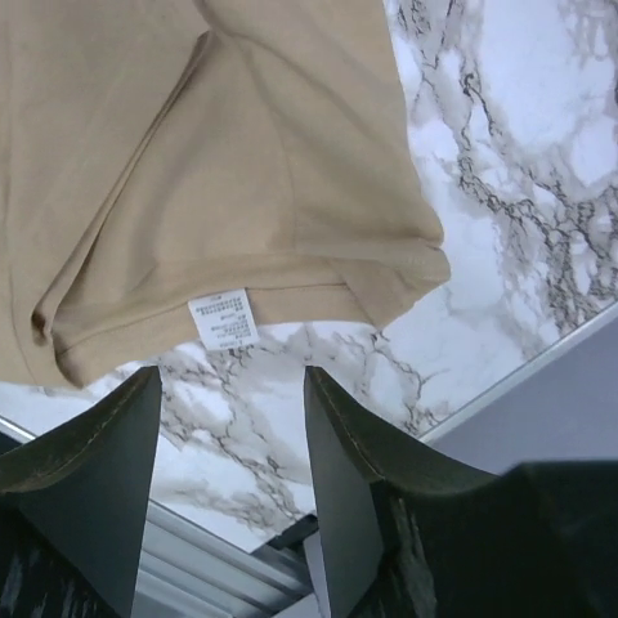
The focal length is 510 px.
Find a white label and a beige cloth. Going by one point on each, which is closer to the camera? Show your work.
White label: at (224, 318), depth ≈ 27.0 cm
Beige cloth: at (61, 170), depth ≈ 23.1 cm
Compare the depths: 23.1 < 27.0
Closer to the camera: beige cloth
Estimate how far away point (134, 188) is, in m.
0.239
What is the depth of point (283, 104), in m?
0.222
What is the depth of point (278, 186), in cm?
24.1
